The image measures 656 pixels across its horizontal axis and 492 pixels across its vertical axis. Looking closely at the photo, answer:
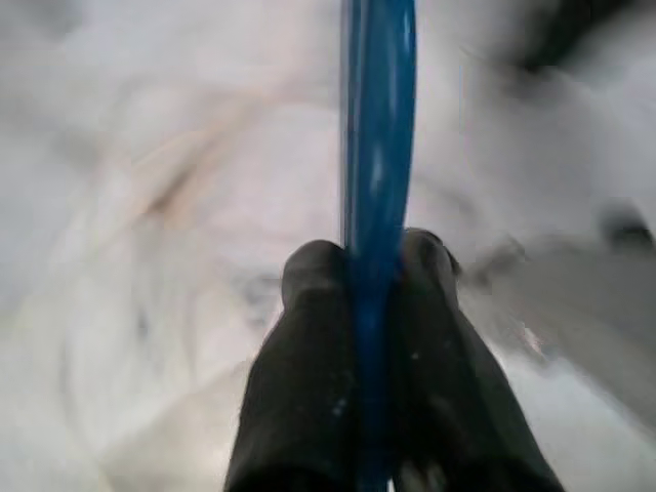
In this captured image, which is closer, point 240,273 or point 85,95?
point 240,273

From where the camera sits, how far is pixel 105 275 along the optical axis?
742 millimetres

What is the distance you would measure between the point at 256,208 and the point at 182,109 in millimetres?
252

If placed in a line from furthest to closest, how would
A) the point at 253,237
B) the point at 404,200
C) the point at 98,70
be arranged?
1. the point at 98,70
2. the point at 253,237
3. the point at 404,200

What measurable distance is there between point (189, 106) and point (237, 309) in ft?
1.289

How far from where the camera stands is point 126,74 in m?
0.792

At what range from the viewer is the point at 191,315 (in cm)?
71.3

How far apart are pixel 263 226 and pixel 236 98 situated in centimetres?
25.3

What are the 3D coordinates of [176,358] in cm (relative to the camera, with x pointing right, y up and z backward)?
(-26.4, -19.3, -71.2)

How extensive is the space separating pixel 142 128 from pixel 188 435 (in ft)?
1.857

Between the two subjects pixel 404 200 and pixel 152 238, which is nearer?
pixel 404 200

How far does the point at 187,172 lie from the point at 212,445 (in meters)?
0.480

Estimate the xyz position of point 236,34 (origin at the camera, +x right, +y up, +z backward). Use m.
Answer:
(-0.175, 0.404, -0.774)

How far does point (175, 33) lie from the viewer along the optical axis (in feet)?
2.580

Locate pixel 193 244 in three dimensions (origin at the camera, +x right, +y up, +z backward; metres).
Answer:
(-0.237, 0.005, -0.721)

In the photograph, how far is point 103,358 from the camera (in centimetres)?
72.5

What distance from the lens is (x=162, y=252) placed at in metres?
0.729

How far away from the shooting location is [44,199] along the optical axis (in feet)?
2.598

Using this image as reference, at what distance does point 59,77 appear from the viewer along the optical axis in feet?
2.649

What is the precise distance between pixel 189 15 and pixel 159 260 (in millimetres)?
475

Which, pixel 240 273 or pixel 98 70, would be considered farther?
pixel 98 70

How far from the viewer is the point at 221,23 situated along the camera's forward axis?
778 millimetres

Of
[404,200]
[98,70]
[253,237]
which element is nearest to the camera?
[404,200]
